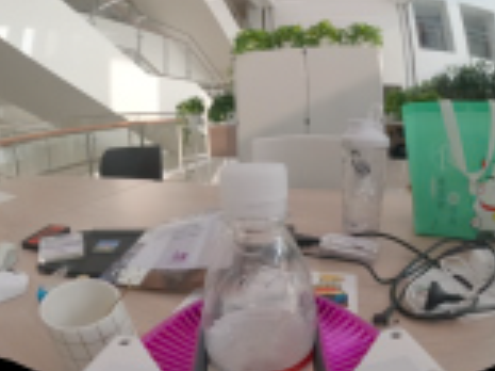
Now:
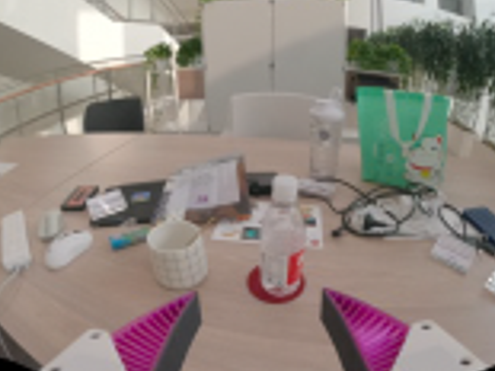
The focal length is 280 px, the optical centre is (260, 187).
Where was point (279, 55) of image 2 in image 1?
[314, 110]
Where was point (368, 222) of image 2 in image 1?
[434, 297]
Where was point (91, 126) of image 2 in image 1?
[106, 171]
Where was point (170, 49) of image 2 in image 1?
[203, 104]
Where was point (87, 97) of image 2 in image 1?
[120, 149]
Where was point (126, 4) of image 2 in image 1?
[161, 58]
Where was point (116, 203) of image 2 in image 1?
[73, 248]
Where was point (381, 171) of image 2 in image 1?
[441, 218]
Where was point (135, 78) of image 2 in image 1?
[171, 135]
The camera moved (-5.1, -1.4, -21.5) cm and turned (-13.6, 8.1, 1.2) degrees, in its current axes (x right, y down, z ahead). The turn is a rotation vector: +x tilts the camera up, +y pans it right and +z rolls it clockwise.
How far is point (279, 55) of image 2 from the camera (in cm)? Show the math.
Match in image 1: (314, 110)
Lens distortion: too large to triangulate
Depth ~ 266.3 cm
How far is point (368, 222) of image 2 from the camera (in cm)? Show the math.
Match in image 1: (434, 297)
Lens distortion: too large to triangulate
Depth ~ 51.4 cm
